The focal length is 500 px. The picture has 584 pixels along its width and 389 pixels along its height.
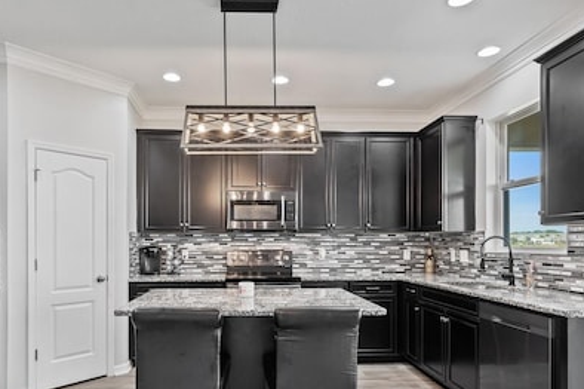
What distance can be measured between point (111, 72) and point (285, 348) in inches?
127

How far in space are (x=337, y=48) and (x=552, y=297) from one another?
93.4 inches

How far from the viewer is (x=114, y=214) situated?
4.63 metres

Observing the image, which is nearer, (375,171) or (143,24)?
(143,24)

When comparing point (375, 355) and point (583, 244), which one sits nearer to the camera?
point (583, 244)

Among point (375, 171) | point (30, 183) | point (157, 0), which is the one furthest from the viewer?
point (375, 171)

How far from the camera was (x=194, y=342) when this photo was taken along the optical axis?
2343 mm

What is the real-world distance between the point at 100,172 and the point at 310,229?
2.34m

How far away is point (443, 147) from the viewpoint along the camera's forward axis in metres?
5.11

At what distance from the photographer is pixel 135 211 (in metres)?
5.33

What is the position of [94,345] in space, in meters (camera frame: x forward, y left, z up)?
(4.38, 1.82, -1.38)

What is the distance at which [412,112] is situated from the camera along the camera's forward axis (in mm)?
6139

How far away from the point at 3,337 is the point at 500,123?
470 centimetres

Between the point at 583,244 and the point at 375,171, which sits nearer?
the point at 583,244

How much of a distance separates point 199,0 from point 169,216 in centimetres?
269

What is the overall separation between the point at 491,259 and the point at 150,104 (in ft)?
12.6

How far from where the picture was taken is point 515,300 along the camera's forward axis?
3.12 metres

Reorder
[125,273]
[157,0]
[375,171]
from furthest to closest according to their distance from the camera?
[375,171] > [125,273] > [157,0]

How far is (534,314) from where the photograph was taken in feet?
9.71

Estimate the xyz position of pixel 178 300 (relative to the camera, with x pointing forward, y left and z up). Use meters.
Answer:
(3.01, 0.70, -0.65)

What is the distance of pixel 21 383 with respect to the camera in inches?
149

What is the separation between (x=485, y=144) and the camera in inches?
197

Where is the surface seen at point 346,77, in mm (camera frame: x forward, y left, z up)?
(4869, -486, 1067)
